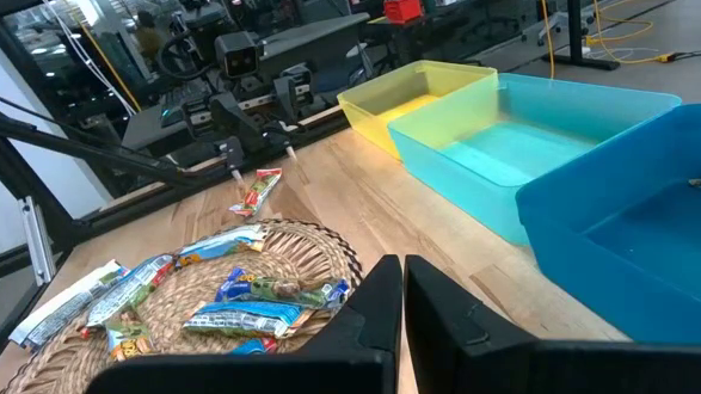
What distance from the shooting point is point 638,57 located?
7.015 ft

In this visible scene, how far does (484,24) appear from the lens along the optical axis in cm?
297.7

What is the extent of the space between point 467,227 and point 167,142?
0.868 m

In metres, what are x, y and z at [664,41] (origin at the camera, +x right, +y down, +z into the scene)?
(1.851, -0.920, 2.214)

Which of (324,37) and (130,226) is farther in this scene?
(324,37)

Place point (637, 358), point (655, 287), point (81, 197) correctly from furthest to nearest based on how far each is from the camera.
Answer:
point (81, 197) → point (655, 287) → point (637, 358)

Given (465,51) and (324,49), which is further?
(465,51)

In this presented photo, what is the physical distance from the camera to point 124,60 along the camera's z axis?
2.816 m

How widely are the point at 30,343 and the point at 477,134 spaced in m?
0.592

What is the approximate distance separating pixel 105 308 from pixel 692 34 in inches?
118.64

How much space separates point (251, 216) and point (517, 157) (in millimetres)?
363

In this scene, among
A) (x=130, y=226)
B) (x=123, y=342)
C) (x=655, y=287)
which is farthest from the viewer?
(x=130, y=226)

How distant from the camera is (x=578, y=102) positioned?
417 mm

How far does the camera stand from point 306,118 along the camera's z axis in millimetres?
827

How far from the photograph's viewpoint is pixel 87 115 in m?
2.863

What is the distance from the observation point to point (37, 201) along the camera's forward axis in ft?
2.067

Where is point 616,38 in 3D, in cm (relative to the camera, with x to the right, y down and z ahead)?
(174.8, -104.0, 248.6)

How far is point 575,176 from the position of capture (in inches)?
11.79

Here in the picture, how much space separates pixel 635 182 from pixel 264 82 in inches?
18.59

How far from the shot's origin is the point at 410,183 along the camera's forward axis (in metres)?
0.495

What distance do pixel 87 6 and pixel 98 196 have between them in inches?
53.28

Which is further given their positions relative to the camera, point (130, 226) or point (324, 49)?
point (324, 49)

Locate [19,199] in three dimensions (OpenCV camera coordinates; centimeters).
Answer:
(-49.3, 0.4, 61.2)
